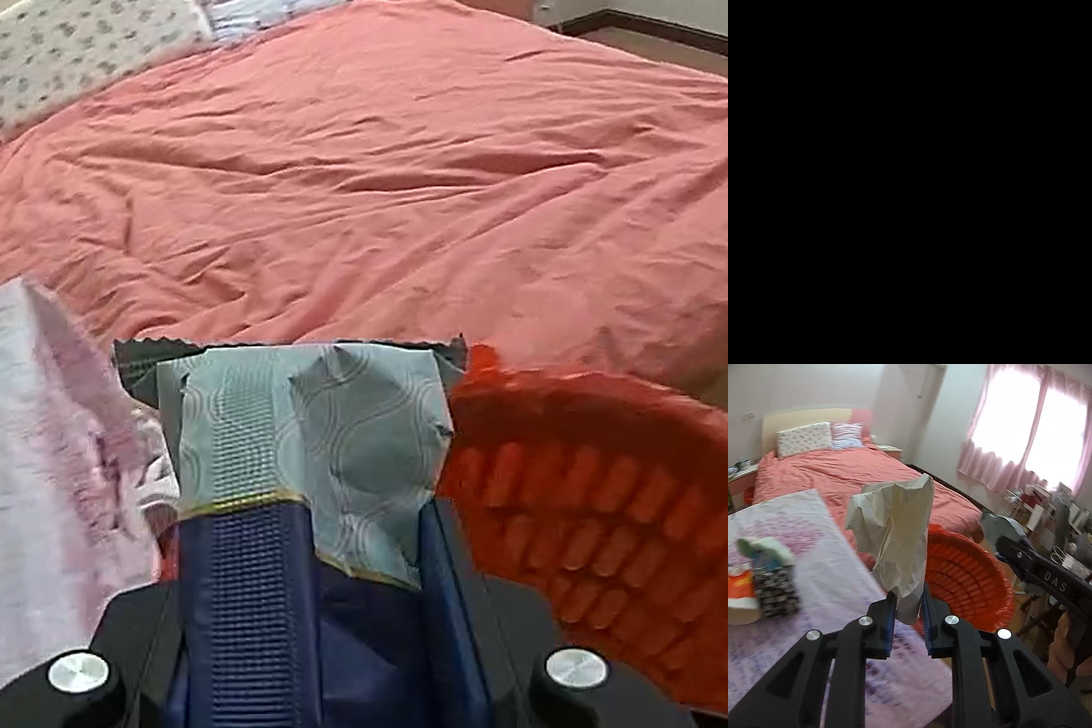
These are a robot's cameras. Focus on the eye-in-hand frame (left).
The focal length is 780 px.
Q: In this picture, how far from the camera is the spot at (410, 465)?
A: 4.5 in
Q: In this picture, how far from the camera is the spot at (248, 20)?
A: 80.3 in
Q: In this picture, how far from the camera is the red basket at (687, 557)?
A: 13.5 in
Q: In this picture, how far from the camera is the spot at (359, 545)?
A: 4.0 in
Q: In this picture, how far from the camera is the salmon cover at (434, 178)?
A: 44.0 in
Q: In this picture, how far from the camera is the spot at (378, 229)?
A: 40.4 in
